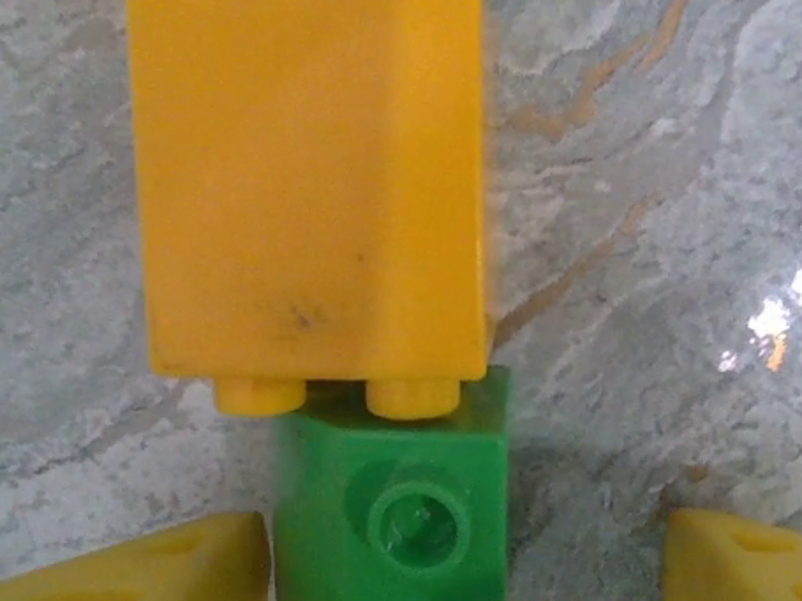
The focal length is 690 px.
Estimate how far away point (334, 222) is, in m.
0.061
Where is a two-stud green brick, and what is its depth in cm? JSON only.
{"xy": [392, 515], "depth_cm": 6.4}
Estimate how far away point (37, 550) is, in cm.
10.3
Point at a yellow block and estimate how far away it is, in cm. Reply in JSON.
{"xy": [309, 74], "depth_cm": 6.0}
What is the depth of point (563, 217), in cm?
9.0
